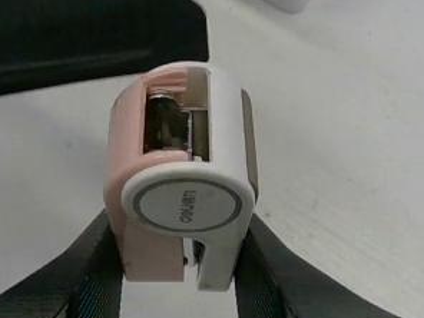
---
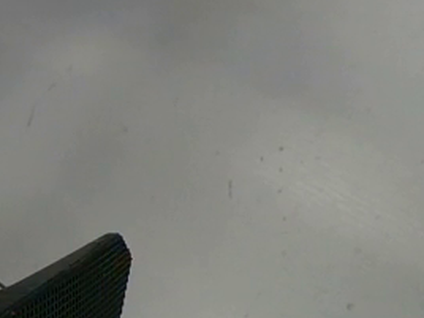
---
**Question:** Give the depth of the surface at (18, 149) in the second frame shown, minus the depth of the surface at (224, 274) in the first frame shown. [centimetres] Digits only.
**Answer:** 41.1

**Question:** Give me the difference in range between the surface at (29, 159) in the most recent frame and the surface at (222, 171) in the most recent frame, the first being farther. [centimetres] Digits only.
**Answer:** 8.3

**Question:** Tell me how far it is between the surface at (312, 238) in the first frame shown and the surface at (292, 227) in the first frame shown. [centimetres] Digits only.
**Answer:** 1.4

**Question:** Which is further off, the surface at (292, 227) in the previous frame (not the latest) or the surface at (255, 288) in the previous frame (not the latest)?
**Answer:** surface at (292, 227) in the previous frame (not the latest)

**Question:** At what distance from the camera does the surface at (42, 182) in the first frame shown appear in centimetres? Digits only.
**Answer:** 35.6

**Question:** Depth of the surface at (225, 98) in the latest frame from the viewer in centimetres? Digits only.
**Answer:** 47.9

